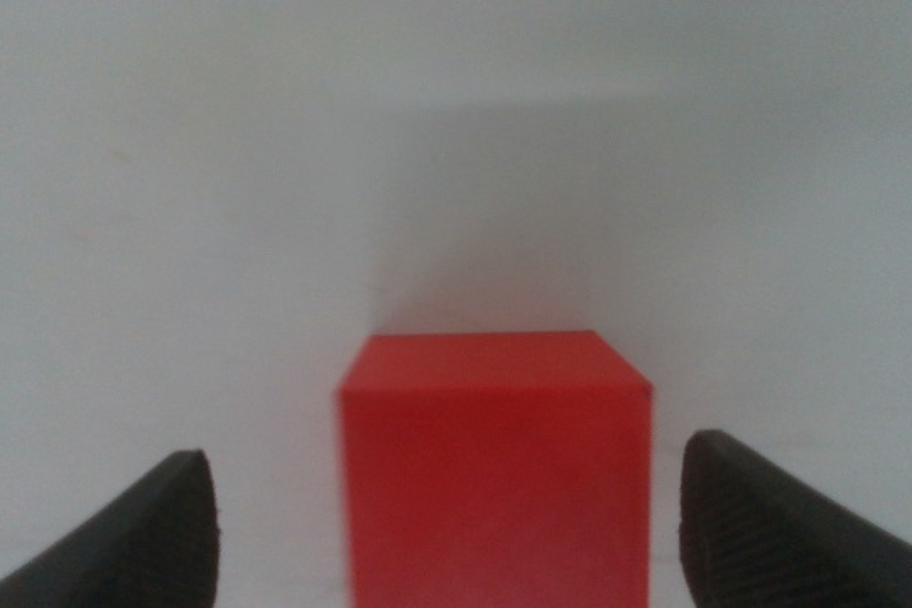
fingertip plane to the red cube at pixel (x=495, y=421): 8mm
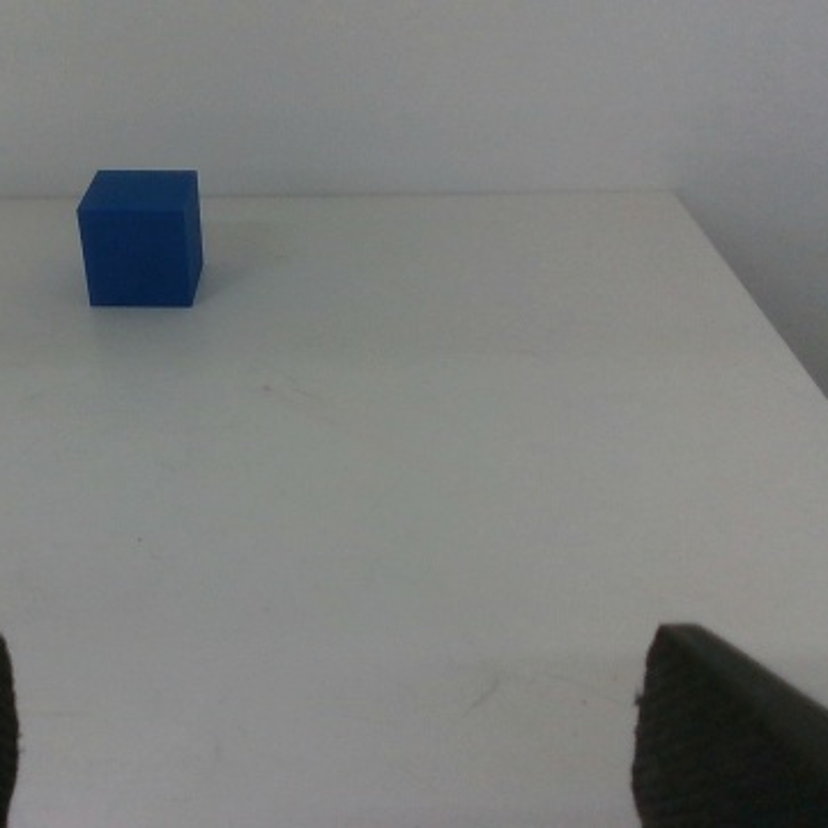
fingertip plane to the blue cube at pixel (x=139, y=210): 389mm
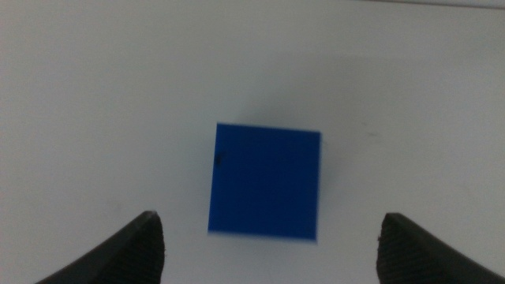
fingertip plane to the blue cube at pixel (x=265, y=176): 48mm
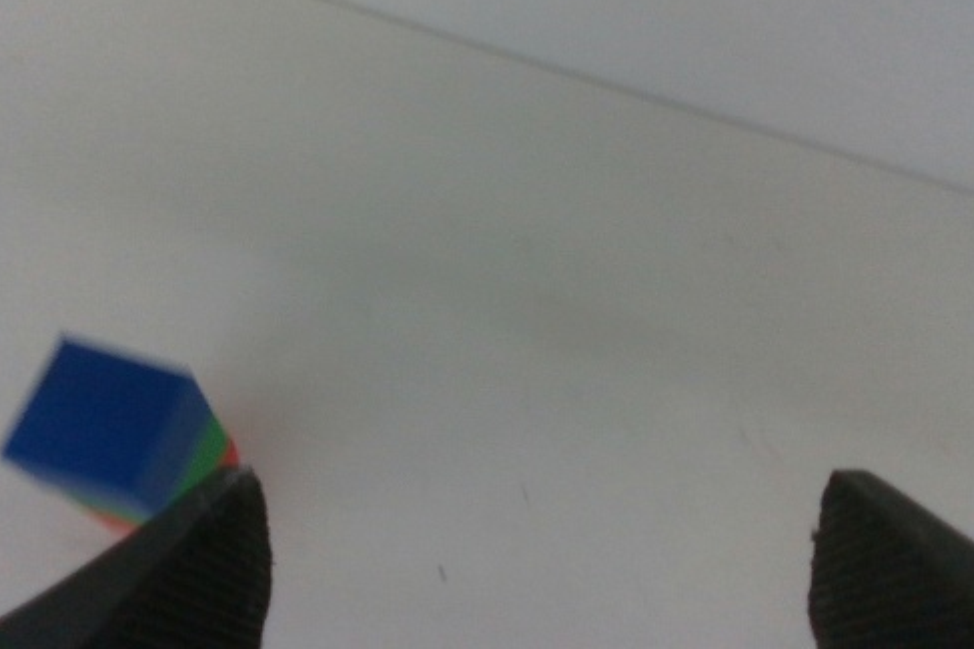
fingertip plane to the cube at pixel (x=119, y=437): 178mm
